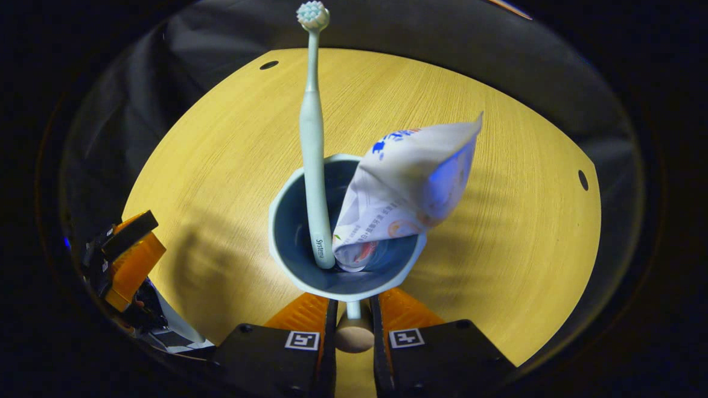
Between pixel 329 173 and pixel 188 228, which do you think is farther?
pixel 188 228

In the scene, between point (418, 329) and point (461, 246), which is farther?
point (461, 246)

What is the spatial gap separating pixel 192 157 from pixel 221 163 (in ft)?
0.275

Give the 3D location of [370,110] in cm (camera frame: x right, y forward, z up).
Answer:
(2.4, 24.5, 14.2)

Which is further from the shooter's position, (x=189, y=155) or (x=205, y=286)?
(x=189, y=155)

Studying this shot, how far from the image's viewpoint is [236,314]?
0.502ft

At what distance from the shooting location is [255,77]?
1.016 feet

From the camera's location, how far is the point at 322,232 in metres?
0.088

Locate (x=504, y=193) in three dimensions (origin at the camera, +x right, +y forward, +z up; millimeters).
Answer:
(190, 190, 7)

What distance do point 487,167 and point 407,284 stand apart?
0.191 metres

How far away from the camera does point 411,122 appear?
235 millimetres

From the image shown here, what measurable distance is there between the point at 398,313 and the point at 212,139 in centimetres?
34.6

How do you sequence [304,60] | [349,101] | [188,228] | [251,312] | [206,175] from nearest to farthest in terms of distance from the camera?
[251,312] < [188,228] < [206,175] < [349,101] < [304,60]

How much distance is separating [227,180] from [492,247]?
33.2 cm

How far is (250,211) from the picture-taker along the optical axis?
0.641 ft

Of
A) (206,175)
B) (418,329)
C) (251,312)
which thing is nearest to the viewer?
(418,329)

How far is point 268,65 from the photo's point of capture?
332 millimetres

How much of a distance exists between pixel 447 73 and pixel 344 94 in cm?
25.4

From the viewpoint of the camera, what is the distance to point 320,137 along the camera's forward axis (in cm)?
7.5

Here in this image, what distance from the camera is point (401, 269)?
68 mm

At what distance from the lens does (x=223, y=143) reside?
0.233 m

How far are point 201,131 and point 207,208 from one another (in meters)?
0.187

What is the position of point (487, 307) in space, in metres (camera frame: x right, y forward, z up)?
(0.150, 0.142, -0.137)
